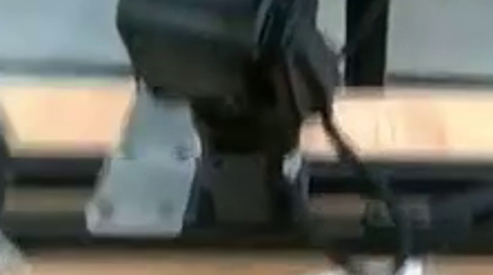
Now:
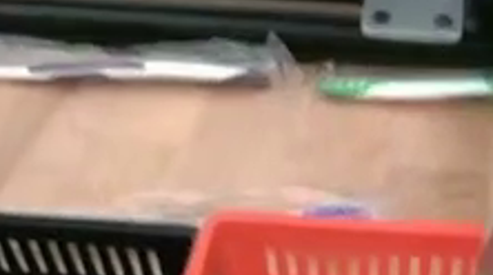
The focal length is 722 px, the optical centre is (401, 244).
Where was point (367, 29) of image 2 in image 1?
[92, 227]
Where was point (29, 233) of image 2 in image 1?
out of view
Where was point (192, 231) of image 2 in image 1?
out of view
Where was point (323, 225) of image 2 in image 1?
out of view
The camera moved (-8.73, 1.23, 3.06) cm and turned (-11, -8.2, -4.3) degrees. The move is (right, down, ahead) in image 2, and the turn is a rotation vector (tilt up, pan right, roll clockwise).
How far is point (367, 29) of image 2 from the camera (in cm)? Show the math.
In image 1: (92, 227)
Lens distortion: small
Without the rotation = (92, 227) rotated by (11, 8.2, 4.3) degrees = (209, 71)
Shift in x = 209 - 367 = -158 px
Pixels from centre = 209 - 401 = -192 px
Depth = (focal length · move right - pixels from centre · move ahead) / shift = (722 · (-8.73) - (-192) · 3.06) / (-158) = (-6303.06 - (-587.52)) / (-158) = -5715.54 / (-158) = 36.2 cm
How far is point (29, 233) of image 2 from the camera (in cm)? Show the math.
In image 1: out of view, so can't triangulate
Depth ≈ 23.9 cm
